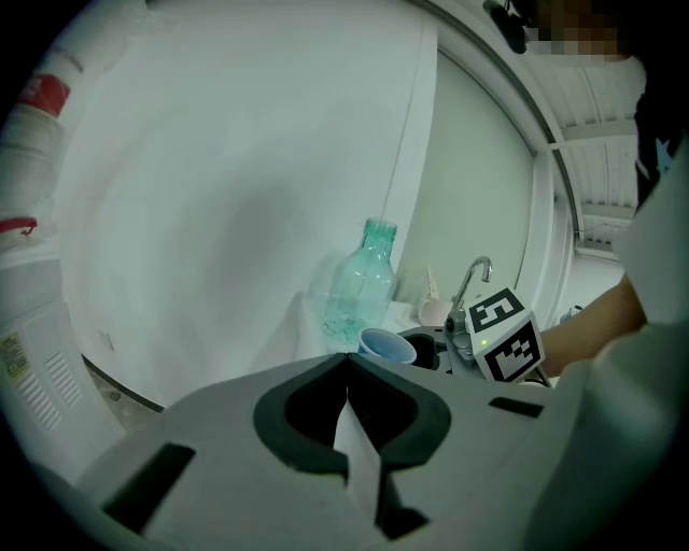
What is the distance between the camera and the surface at (434,192)? Use a full sentence.
=> The surface at (434,192) lies at roughly 65.6 centimetres from the camera.
i need the depth for the surface at (326,372)
Use a full sentence.
=> The surface at (326,372) appears at a camera distance of 8.1 centimetres.
How far is the surface at (214,311) from me, looking through this camera? Use a full sentence.
=> Along the camera's viewing axis, the surface at (214,311) is 37.1 centimetres out.
I want the one farther from the camera, the surface at (415,159) or the surface at (271,172). Use a full sentence.
=> In this photo, of the surface at (415,159) and the surface at (271,172), the more distant one is the surface at (415,159).
Estimate the distance from the camera to the surface at (309,174). Use a full sentence.
=> The surface at (309,174) appears at a camera distance of 36.1 centimetres.
Tell me if the surface at (345,246) is nearer to the camera than 20 centimetres. (Y/N)
=> N.
How far is it from the surface at (309,174) over to the surface at (326,372)? Use a full sentence.
=> The surface at (309,174) and the surface at (326,372) are 41.8 centimetres apart.
